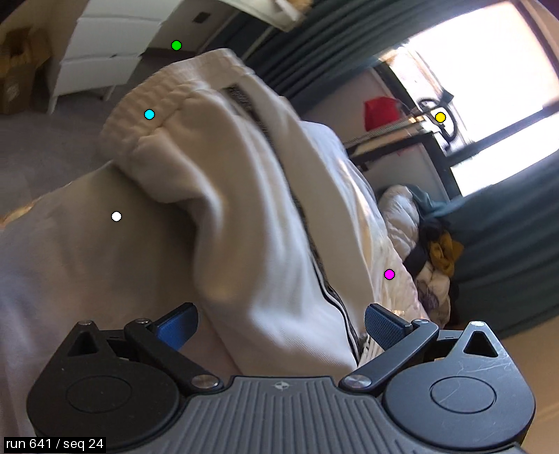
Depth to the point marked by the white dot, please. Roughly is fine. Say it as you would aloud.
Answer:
Sixteen centimetres.
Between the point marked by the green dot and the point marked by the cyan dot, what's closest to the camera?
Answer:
The point marked by the cyan dot.
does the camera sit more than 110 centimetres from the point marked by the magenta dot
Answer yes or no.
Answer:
No.
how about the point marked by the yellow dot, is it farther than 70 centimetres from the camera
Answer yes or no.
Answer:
Yes.
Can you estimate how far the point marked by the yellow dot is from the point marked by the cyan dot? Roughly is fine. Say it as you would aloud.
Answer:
One hundred thirty-four centimetres.
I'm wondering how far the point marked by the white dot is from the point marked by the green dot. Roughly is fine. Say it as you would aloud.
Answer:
One hundred eighty-one centimetres.
